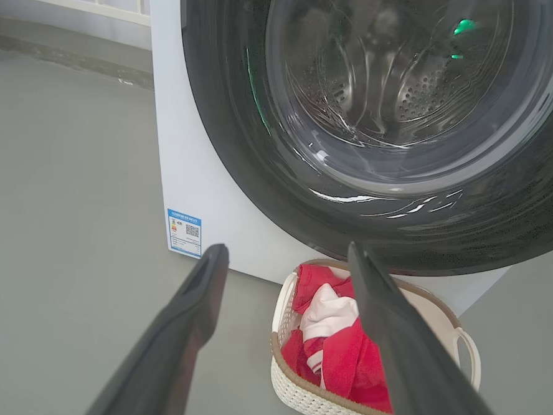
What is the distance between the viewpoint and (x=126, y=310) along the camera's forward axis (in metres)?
0.533

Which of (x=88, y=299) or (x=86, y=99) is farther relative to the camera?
(x=86, y=99)

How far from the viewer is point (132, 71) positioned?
44.02 inches

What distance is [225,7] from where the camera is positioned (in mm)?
326

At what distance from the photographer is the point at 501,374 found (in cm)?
60.1

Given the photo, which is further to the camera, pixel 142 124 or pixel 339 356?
pixel 142 124

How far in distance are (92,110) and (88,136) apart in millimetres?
157

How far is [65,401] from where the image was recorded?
0.414 meters

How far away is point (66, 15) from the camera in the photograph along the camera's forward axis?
3.881 ft

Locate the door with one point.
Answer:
(275, 171)

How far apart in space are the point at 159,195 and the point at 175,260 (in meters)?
0.204

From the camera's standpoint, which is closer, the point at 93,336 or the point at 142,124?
the point at 93,336

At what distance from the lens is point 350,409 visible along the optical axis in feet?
1.310

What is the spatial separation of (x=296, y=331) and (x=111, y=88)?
1.059 meters

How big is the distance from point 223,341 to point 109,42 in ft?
4.150

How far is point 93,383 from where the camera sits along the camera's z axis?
440 millimetres

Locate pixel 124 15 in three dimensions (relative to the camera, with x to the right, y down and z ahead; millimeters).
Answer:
(-520, -661, 1065)

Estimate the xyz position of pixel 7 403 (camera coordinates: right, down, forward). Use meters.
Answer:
(-0.372, 0.270, 0.396)
